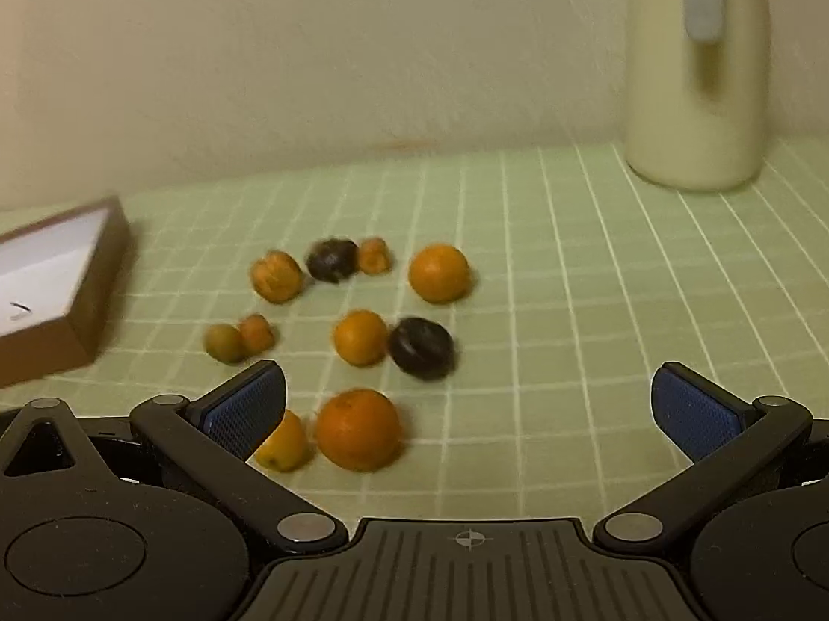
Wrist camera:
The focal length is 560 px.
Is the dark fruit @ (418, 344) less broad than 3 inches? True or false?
true
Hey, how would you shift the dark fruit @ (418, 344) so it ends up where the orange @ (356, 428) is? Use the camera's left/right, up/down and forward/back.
left 1 inch, down 1 inch and back 2 inches
